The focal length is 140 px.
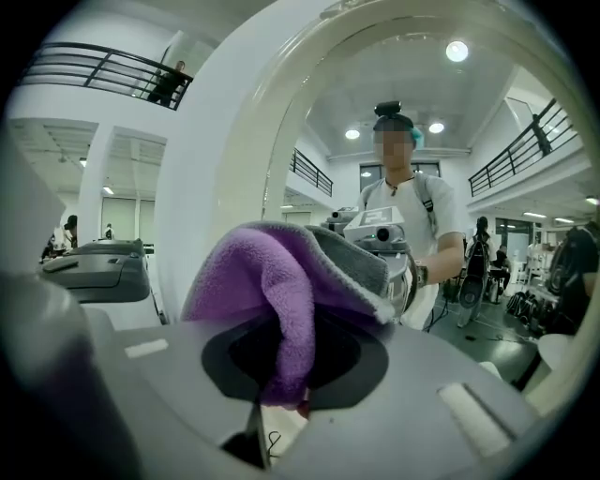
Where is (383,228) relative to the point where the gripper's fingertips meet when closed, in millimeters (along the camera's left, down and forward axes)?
(-136, -64, 91)

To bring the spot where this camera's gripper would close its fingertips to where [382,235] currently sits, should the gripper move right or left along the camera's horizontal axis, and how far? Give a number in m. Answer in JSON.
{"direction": "right", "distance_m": 0.133}

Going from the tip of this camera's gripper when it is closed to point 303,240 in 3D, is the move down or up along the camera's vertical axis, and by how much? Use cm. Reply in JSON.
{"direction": "up", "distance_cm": 4.9}

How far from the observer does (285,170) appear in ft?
0.54

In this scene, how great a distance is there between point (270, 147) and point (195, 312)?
0.565 ft

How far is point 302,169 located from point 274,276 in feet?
14.58

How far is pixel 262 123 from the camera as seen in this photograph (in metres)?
0.13

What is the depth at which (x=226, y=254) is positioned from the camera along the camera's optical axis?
92 mm

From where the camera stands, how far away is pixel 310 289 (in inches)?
3.49

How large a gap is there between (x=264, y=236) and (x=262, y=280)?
0.098 feet

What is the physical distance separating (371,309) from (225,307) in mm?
98

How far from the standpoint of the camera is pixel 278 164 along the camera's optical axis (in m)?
0.16

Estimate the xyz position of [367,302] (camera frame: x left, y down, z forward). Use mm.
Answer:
(-42, 41, 76)

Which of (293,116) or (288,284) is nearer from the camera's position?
(288,284)

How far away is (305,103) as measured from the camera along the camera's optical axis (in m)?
0.14

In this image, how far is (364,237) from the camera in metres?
0.22

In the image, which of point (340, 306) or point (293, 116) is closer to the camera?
point (340, 306)

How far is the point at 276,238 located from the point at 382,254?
0.17m

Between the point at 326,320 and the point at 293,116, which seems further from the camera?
the point at 293,116

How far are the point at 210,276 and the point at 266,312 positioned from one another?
0.05 metres

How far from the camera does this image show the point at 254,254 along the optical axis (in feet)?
0.30

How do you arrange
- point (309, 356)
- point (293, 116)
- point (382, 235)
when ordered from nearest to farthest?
1. point (309, 356)
2. point (293, 116)
3. point (382, 235)

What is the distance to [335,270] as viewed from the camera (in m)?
0.09

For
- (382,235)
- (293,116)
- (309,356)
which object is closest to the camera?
(309,356)

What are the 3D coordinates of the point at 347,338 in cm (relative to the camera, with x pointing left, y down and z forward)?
(-2.5, 5.3, 6.1)

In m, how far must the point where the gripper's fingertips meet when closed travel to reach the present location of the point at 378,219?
0.20

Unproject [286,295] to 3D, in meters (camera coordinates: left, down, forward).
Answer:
(0.008, 0.037, 0.081)
